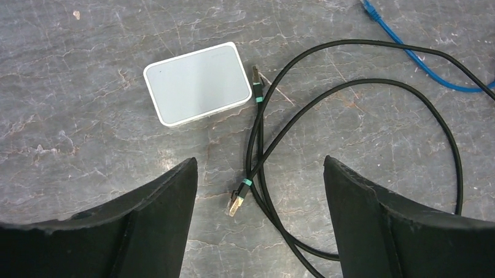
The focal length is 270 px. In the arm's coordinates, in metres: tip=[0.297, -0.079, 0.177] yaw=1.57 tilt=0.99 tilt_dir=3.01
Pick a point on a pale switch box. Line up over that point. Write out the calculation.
Pale switch box: pixel (196, 84)
Where the gripper would land: (234, 161)
Error right in the image ≈ -0.043 m
Error up in the image ≈ 0.082 m
Image right, in the arm's axes = (cos(yaw), sin(yaw)) = (cos(1.57), sin(1.57)) = (0.001, 1.000)
Image up, in the arm's axes = (-sin(yaw), cos(yaw)) = (-1.000, 0.001)
Move = error right × image right + error up × image up = -0.043 × (0.001, 1.000) + 0.082 × (-1.000, 0.001) = (-0.082, -0.043) m
Goal = tip + move = (0.297, -0.079) + (-0.082, -0.043) = (0.215, -0.122) m
Distance to move = √((-0.082)² + (-0.043)²) = 0.093 m
Already lined up (within 0.02 m)? 0.093 ≥ 0.02, so no
